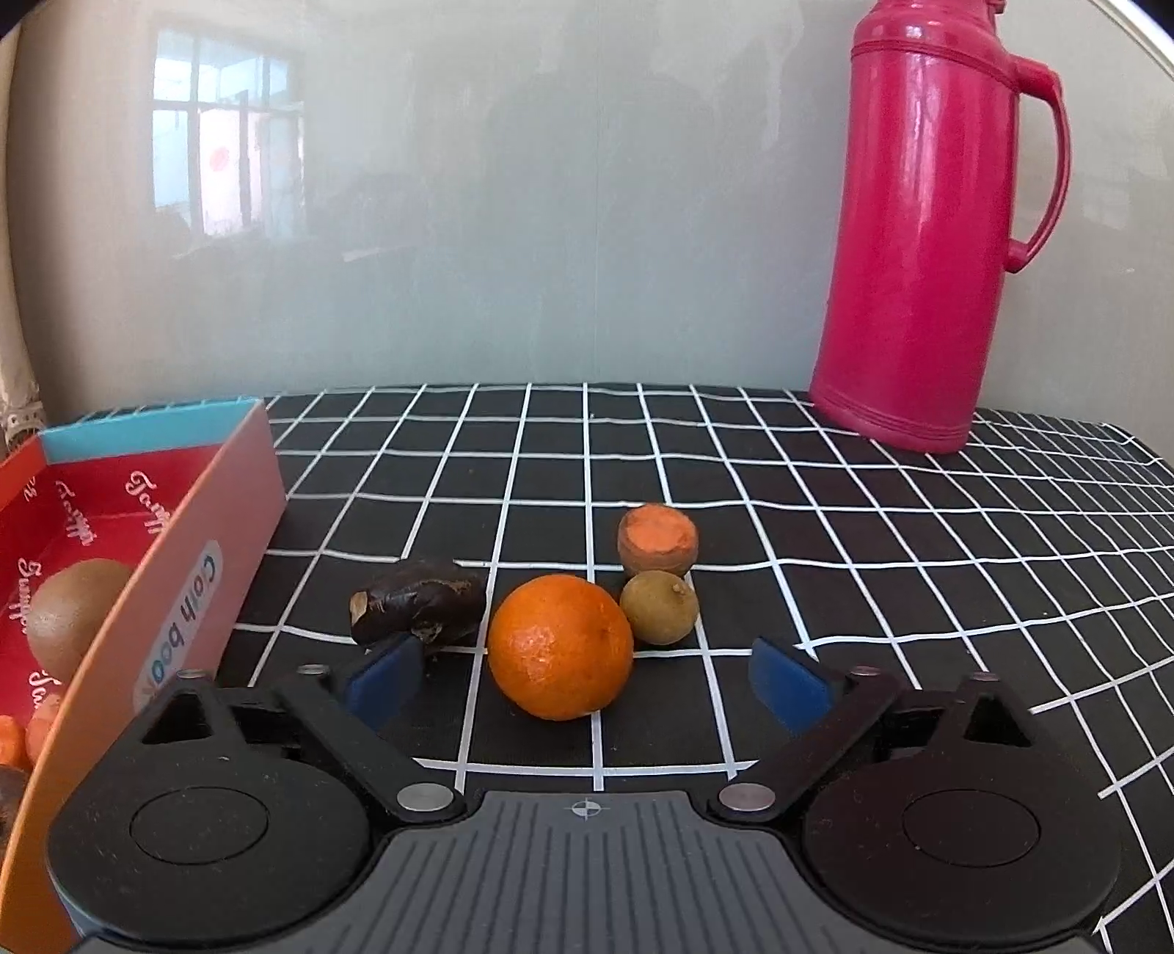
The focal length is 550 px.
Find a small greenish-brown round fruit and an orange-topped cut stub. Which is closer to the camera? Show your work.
Small greenish-brown round fruit: pixel (659, 607), depth ≈ 17.4 cm
Orange-topped cut stub: pixel (657, 540), depth ≈ 19.7 cm
Depths: 17.4 < 19.7
Closer: small greenish-brown round fruit
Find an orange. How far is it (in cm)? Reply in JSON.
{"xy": [560, 646], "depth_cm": 14.3}
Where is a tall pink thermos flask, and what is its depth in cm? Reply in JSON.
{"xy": [932, 221], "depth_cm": 26.0}
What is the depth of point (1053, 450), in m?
0.35
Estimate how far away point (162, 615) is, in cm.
12.5
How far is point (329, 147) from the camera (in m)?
0.32
